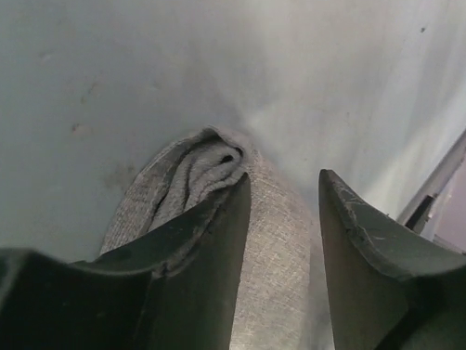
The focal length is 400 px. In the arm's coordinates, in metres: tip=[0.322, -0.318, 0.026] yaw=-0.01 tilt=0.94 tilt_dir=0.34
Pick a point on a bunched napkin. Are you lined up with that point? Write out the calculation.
Bunched napkin: at (273, 221)
Where the gripper would land if lowered straight down: (257, 167)
Offset right in the picture ~ 0.002 m
Offset up in the picture ~ -0.030 m
Picture right, in the arm's axes = (cos(yaw), sin(yaw)) = (cos(-0.01), sin(-0.01)) = (1.000, -0.010)
Picture up, in the arm's axes = (-sin(yaw), cos(yaw)) = (0.010, 1.000)
Move = offset right * picture right + offset up * picture up = 0.002 * (1.000, -0.010) + (-0.030) * (0.010, 1.000) = (0.002, -0.030) m
New position = tip + move = (0.322, -0.318) + (0.002, -0.030) = (0.324, -0.348) m
Distance to move = sqrt(0.002**2 + (-0.030)**2) = 0.030 m
Lined up (within 0.02 m)? 0.030 >= 0.02, so no
